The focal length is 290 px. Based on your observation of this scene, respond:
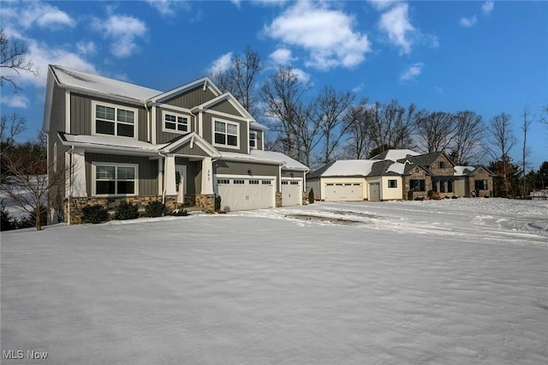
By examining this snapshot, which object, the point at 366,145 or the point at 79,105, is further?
the point at 366,145

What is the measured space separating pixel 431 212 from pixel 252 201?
12250mm

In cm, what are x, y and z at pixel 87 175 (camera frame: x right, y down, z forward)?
(-818, -32, 1262)

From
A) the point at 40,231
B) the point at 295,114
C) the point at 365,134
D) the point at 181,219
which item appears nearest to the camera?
the point at 40,231

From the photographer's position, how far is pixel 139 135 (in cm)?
1554

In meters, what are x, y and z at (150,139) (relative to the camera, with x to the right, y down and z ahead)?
(-6.80, -2.38, 15.80)

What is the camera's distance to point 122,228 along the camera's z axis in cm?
1035

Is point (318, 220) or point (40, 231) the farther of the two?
point (318, 220)

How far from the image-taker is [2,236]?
872 centimetres

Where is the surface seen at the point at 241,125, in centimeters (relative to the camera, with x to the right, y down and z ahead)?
(-228, -394, 1988)

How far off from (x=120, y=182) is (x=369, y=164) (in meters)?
29.3

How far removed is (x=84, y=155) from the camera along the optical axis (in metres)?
12.4

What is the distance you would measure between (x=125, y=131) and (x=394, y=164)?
2882 cm

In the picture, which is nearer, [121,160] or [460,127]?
[121,160]

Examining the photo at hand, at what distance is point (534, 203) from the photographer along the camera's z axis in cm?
2653

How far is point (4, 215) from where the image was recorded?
11.5 metres

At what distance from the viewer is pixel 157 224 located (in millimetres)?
11453

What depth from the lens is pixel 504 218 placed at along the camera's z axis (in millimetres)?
17719

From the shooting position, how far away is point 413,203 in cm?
2731

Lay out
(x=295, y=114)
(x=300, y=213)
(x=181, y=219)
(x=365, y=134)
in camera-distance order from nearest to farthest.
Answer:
(x=181, y=219) → (x=300, y=213) → (x=295, y=114) → (x=365, y=134)

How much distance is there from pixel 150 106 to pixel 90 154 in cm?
441

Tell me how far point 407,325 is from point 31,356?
12.5ft

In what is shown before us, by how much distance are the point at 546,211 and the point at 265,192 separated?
2062cm
